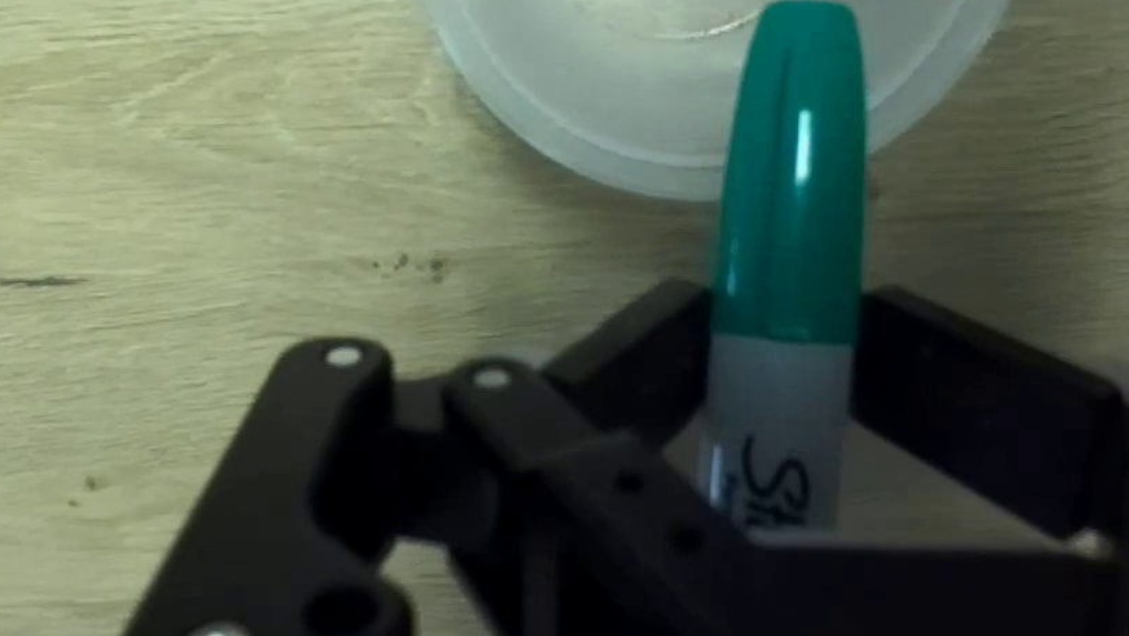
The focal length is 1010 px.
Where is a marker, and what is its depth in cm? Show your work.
Position in the image: (786, 260)
Opposite edges: (715, 260), (861, 270)
Size in pixels = sqrt((861 - 715)^2 + (270 - 260)^2) = 146 px
Physical size ≈ 2.1 cm
Depth = focal length * physical size / size in pixels = 1010 * 2.1 / 146 = 14.5 cm
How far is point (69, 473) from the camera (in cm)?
30.6
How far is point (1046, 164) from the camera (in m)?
0.274
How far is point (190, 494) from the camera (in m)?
0.307
